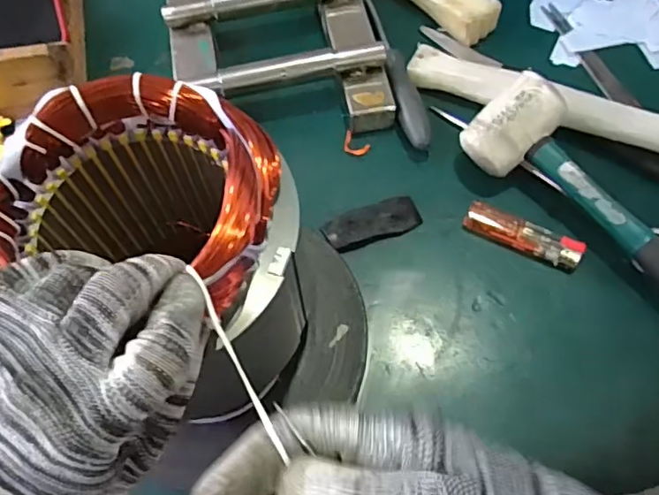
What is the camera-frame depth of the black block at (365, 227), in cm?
42.6
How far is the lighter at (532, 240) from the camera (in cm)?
41.2
